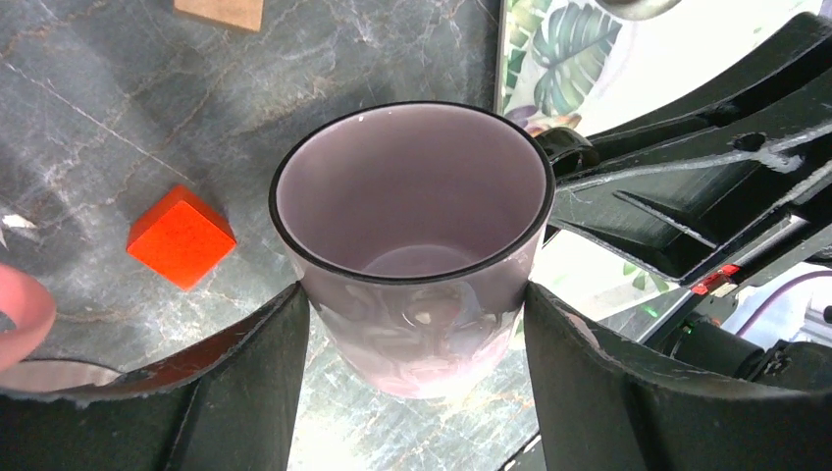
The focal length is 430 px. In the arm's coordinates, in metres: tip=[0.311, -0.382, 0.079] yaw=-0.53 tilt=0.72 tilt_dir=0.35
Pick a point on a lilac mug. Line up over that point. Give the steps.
Lilac mug: at (411, 193)
Spot straight below the gripper: (417, 289)
Offset right in the picture ≈ 0.015 m
Offset up in the picture ≈ 0.026 m
Picture right, in the arm's axes = (cos(yaw), sin(yaw)) = (cos(-0.53), sin(-0.53)) = (0.863, -0.506)
Picture up, in the arm's axes = (-sin(yaw), cos(yaw)) = (0.506, 0.863)
Move = offset right * picture right + offset up * picture up = 0.015 * (0.863, -0.506) + 0.026 * (0.506, 0.863) = (0.026, 0.015) m
Goal = tip + move = (0.311, -0.382) + (0.026, 0.015) = (0.337, -0.367) m
Distance to move = sqrt(0.026^2 + 0.015^2) = 0.030 m
Lined up already (within 0.02 m)? 0.030 >= 0.02, so no
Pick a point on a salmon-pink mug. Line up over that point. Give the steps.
Salmon-pink mug: at (26, 303)
Spot straight below the gripper: (417, 289)
Offset right in the picture ≈ -0.113 m
Offset up in the picture ≈ 0.007 m, after correcting for the viewing angle (in raw pixels, the point is below the landing spot)
Picture right, in the arm's axes = (cos(yaw), sin(yaw)) = (cos(-0.53), sin(-0.53)) = (0.863, -0.506)
Picture up, in the arm's axes = (-sin(yaw), cos(yaw)) = (0.506, 0.863)
Move = offset right * picture right + offset up * picture up = -0.113 * (0.863, -0.506) + 0.007 * (0.506, 0.863) = (-0.094, 0.063) m
Goal = tip + move = (0.311, -0.382) + (-0.094, 0.063) = (0.217, -0.319) m
Distance to move = sqrt((-0.094)^2 + 0.063^2) = 0.113 m
Lined up already (within 0.02 m)? 0.113 >= 0.02, so no
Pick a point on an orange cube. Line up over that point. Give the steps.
Orange cube: at (181, 239)
Spot straight below the gripper: (417, 289)
Offset right in the picture ≈ -0.070 m
Offset up in the picture ≈ 0.018 m
Picture right, in the arm's axes = (cos(yaw), sin(yaw)) = (cos(-0.53), sin(-0.53)) = (0.863, -0.506)
Picture up, in the arm's axes = (-sin(yaw), cos(yaw)) = (0.506, 0.863)
Move = offset right * picture right + offset up * picture up = -0.070 * (0.863, -0.506) + 0.018 * (0.506, 0.863) = (-0.051, 0.051) m
Goal = tip + move = (0.311, -0.382) + (-0.051, 0.051) = (0.260, -0.331) m
Distance to move = sqrt((-0.051)^2 + 0.051^2) = 0.072 m
Lined up already (within 0.02 m)? 0.072 >= 0.02, so no
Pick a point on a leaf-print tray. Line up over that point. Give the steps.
Leaf-print tray: at (597, 66)
Spot straight below the gripper: (417, 289)
Offset right in the picture ≈ 0.151 m
Offset up in the picture ≈ 0.077 m
Picture right, in the arm's axes = (cos(yaw), sin(yaw)) = (cos(-0.53), sin(-0.53)) = (0.863, -0.506)
Picture up, in the arm's axes = (-sin(yaw), cos(yaw)) = (0.506, 0.863)
Move = offset right * picture right + offset up * picture up = 0.151 * (0.863, -0.506) + 0.077 * (0.506, 0.863) = (0.169, -0.010) m
Goal = tip + move = (0.311, -0.382) + (0.169, -0.010) = (0.480, -0.392) m
Distance to move = sqrt(0.169^2 + (-0.010)^2) = 0.169 m
Lined up already (within 0.02 m)? 0.169 >= 0.02, so no
